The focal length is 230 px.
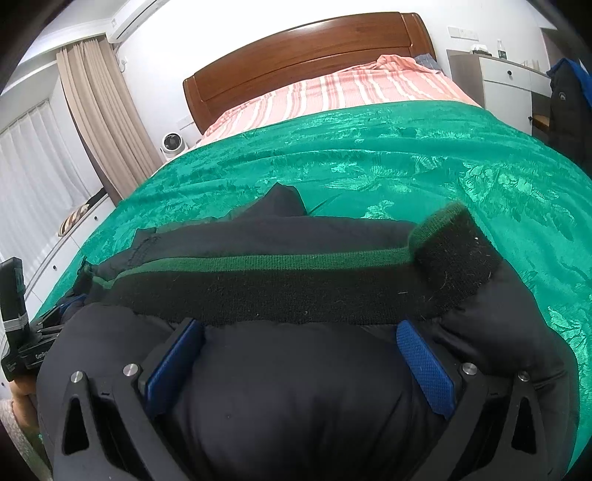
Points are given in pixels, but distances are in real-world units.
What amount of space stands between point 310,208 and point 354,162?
0.362 feet

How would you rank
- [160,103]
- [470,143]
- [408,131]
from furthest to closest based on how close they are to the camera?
[160,103] > [408,131] > [470,143]

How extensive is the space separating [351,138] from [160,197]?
0.45 m

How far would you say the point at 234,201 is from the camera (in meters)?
0.32

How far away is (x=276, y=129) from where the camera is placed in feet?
2.23

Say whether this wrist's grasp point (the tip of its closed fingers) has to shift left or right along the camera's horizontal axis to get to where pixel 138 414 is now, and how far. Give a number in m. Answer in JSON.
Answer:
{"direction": "left", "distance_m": 0.047}

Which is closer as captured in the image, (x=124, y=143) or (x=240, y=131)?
(x=240, y=131)

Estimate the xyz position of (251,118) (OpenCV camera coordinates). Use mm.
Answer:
(-256, -712, 1059)

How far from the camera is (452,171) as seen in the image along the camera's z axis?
20.8 centimetres

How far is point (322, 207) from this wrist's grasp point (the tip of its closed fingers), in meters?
0.15

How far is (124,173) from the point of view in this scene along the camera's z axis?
1.59 metres

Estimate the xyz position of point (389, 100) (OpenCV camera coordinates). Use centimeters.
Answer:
(37.8, -63.3, 75.0)

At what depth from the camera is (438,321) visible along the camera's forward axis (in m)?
0.09

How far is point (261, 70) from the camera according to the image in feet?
3.93

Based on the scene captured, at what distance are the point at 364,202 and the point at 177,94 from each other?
2124 millimetres

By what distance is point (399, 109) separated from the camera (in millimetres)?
515

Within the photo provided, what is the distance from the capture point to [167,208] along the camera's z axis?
0.41 meters

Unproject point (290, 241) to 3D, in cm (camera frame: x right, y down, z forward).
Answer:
(-0.5, -0.6, 13.4)

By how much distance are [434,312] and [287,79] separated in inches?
63.54

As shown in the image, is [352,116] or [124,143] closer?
[352,116]

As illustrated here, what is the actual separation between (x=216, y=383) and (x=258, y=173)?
1.152 ft

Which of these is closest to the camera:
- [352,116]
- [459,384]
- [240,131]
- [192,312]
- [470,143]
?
[459,384]

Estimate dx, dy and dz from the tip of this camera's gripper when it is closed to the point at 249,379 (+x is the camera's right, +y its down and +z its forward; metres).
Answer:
(-0.020, 0.011, -0.056)

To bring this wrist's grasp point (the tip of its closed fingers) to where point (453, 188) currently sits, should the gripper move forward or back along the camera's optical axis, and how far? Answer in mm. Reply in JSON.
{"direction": "forward", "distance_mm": 68}

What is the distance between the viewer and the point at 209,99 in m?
1.41

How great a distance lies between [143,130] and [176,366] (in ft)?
8.47

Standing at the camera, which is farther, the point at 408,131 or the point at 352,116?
the point at 352,116
